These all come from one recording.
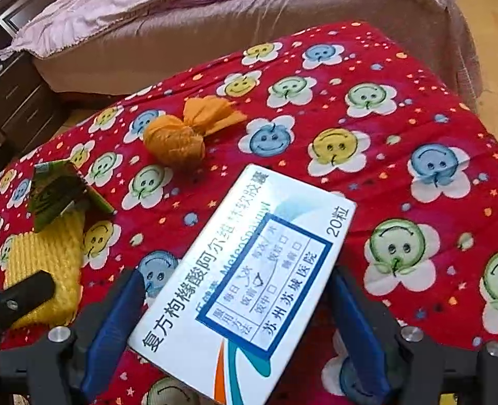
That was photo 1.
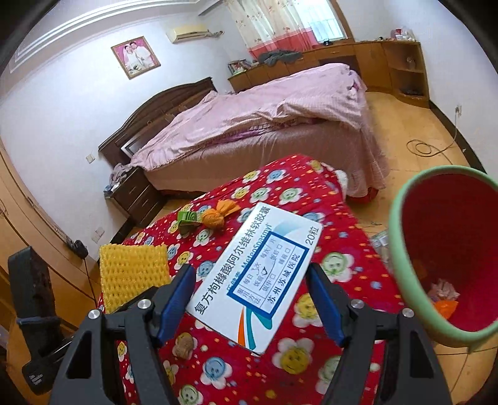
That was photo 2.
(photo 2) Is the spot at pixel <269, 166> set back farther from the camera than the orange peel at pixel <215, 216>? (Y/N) Y
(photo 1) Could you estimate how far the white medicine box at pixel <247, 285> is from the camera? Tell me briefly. Its depth is about 10.2 cm.
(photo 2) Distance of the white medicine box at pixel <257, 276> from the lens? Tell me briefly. That's 10.1 cm.
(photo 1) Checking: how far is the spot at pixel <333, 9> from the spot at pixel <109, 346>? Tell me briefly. Best guess: 73.9 cm.
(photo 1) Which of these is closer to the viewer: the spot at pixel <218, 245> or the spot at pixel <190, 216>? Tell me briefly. That's the spot at pixel <218, 245>.
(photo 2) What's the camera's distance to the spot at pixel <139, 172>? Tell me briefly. The camera is 164.2 cm from the spot at pixel <139, 172>.
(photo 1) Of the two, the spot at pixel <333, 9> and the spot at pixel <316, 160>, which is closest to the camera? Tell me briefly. The spot at pixel <316, 160>, it seems.
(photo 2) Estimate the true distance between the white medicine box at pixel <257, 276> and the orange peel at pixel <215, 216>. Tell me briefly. 22.4 cm
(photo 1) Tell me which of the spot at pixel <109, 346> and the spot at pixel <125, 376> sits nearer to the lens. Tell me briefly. The spot at pixel <109, 346>.
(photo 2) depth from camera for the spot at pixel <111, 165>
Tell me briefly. Looks like 167.0 cm.
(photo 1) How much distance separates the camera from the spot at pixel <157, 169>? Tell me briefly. I'd estimate 21.7 cm.
